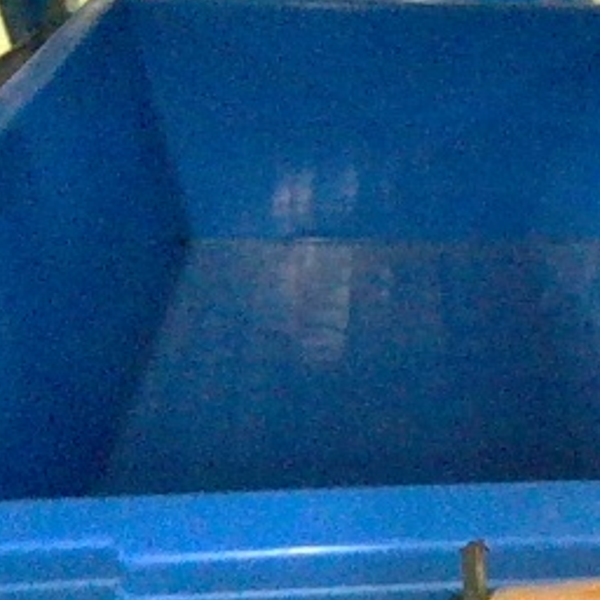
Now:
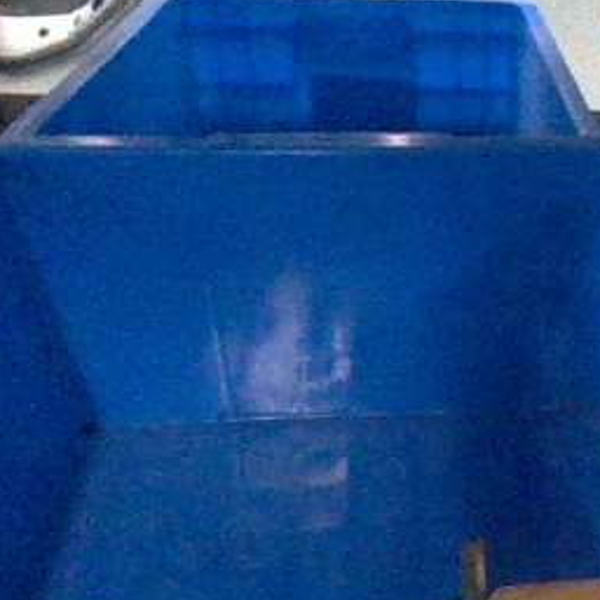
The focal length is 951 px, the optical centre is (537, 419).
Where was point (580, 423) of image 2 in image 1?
[579, 250]
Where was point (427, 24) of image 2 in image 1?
out of view
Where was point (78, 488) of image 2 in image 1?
[174, 281]
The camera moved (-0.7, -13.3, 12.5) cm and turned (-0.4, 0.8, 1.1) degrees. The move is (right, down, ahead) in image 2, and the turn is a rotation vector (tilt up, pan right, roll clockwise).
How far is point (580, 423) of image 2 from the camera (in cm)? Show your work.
Match in image 1: (579, 250)
Lens distortion: small
Without the rotation = (579, 250) rotated by (0.4, -0.8, -1.1) degrees = (562, 243)
Parallax in y = 243 - 423 = -180 px
Pixels from centre = 243 - 419 = -176 px
Depth = (focal length * move down - pixels from centre * move ahead) / parallax = (951 * (-13.3) - (-176) * 12.5) / (-180) = (-12648.3 - (-2200)) / (-180) = -10448.3 / (-180) = 58.0 cm
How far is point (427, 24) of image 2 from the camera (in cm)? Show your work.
Match in image 1: out of view, so can't triangulate
Depth: about 86.4 cm
